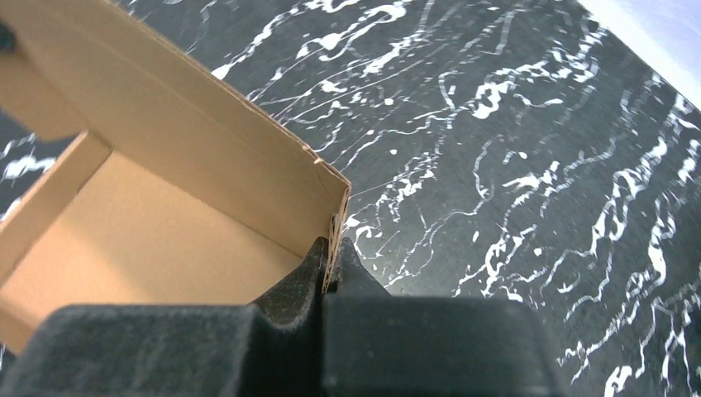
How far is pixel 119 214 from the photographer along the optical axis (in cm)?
26.5

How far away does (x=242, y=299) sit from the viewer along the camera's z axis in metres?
0.266

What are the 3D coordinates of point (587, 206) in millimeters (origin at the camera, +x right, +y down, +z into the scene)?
(222, 4, 335)

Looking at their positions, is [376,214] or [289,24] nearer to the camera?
[376,214]

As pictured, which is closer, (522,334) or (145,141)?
(522,334)

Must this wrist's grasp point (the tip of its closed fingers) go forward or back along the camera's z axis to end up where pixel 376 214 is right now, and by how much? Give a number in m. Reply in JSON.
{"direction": "forward", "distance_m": 0.153}

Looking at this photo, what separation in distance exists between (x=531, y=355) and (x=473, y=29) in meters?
0.399

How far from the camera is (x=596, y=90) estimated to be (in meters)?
0.369

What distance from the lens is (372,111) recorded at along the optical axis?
12.78 inches

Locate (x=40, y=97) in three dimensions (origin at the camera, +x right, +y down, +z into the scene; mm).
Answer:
(-181, -61, 206)

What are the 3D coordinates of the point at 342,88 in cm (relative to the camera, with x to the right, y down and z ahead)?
(-0.8, -10.3, 32.6)

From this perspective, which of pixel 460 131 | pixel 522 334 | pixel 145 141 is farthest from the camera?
pixel 460 131

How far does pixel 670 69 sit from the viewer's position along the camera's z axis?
38.6 centimetres

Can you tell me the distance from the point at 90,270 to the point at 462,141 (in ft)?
1.041

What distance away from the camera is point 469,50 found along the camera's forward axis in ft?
1.170

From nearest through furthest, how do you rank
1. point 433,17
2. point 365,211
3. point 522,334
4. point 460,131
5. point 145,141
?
point 522,334, point 145,141, point 365,211, point 460,131, point 433,17

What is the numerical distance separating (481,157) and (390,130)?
8.8 centimetres

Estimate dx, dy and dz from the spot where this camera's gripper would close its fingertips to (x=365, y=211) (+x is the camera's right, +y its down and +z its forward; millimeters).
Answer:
(20, -10, 152)

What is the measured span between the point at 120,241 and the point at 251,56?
188mm

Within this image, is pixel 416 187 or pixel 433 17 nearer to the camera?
pixel 416 187

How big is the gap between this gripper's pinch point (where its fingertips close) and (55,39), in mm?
148

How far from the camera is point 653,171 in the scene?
355 millimetres

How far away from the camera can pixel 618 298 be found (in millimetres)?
317

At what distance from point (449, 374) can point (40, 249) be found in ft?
1.052

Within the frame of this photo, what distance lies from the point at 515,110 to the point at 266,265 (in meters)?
0.274

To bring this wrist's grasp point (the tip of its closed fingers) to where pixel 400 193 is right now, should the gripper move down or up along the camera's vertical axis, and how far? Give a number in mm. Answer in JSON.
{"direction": "up", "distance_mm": 25}

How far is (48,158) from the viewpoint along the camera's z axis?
274 mm
